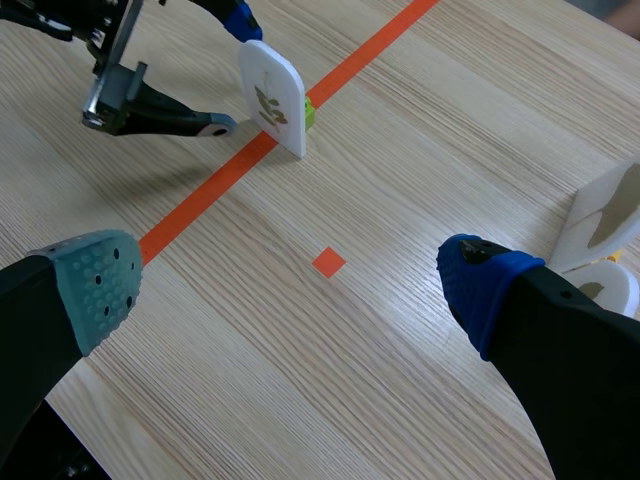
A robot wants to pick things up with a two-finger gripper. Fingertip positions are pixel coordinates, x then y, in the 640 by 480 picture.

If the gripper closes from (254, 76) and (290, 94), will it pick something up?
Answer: No

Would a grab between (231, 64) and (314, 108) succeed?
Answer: Yes

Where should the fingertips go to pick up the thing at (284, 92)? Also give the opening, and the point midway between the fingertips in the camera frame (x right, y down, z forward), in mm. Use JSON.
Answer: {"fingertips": [[223, 61], [323, 111]], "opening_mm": 89, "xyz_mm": [-40, -115, 293]}

